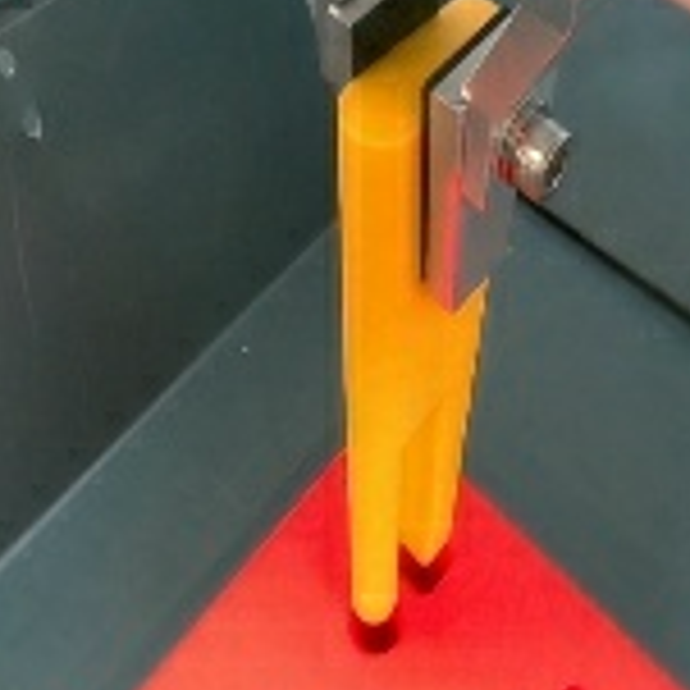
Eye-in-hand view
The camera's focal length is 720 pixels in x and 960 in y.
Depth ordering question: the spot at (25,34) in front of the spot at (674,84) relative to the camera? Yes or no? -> Yes.
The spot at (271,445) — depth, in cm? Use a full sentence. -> The spot at (271,445) sits 34.6 centimeters from the camera.
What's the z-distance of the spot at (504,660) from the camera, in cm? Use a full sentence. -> The spot at (504,660) is at a depth of 24.1 centimeters.
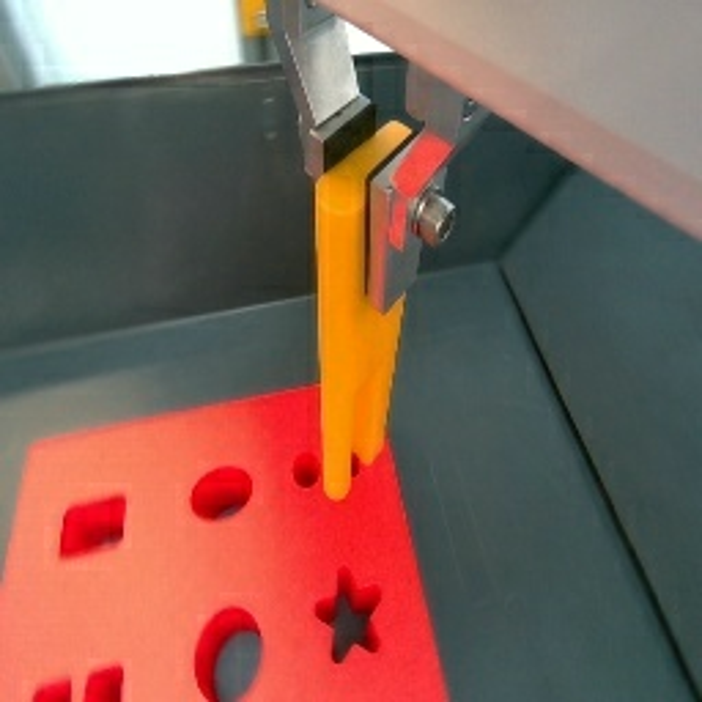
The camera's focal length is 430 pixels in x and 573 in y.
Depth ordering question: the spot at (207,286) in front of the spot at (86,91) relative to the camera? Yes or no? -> No.
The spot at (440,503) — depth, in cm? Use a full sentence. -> The spot at (440,503) sits 31.7 centimeters from the camera.
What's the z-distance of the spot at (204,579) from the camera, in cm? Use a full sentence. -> The spot at (204,579) is at a depth of 23.9 centimeters.
